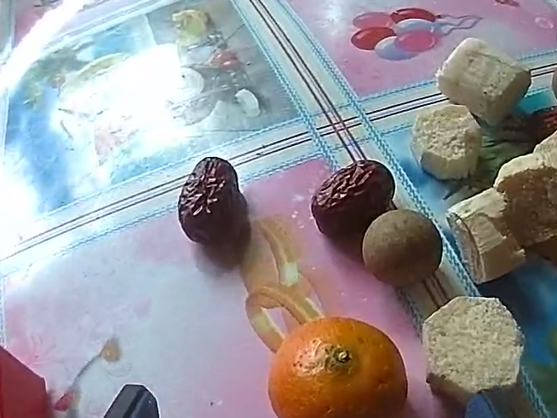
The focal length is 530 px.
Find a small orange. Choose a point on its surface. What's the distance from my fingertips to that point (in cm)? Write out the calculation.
Where the fingertips would meet: pixel (308, 405), depth ~ 13.1 cm
Small orange: pixel (337, 375), depth ~ 11.2 cm
Ahead = object depth - fingertip depth = 11.2 - 13.1 = -1.9 cm
Right of the fingertips ~ 0.6 cm
Down from the fingertips ~ -1.2 cm
Straight-line distance = sqrt(ahead**2 + right**2 + down**2) = sqrt((-1.9)**2 + 0.6**2 + (-1.2)**2) = 2.3 cm
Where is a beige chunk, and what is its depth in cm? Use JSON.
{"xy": [474, 341], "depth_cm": 12.5}
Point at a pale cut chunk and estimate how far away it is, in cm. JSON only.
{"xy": [479, 79], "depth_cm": 17.1}
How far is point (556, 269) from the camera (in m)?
0.153
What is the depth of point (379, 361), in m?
0.115
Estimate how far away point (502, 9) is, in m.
0.227
